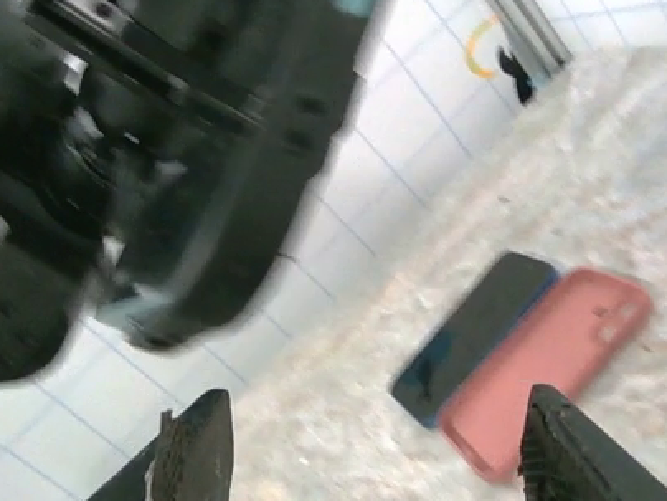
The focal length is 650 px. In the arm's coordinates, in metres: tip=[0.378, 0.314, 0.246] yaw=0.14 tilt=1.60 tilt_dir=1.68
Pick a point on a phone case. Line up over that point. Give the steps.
Phone case: at (593, 311)
Where the gripper would land: (380, 420)
Gap right in the image ≈ 0.001 m
Gap up in the image ≈ 0.279 m
Image right, in the arm's axes = (cos(yaw), sin(yaw)) = (cos(0.14), sin(0.14)) = (0.990, 0.140)
Image up, in the arm's axes = (-sin(yaw), cos(yaw)) = (-0.140, 0.990)
Move = gap right · image right + gap up · image up = 0.001 · (0.990, 0.140) + 0.279 · (-0.140, 0.990) = (-0.038, 0.276) m
Goal = tip + move = (0.378, 0.314) + (-0.038, 0.276) = (0.340, 0.590) m
Distance to move = √((-0.038)² + 0.276²) = 0.279 m
Lined up already (within 0.02 m)? 0.279 ≥ 0.02, so no
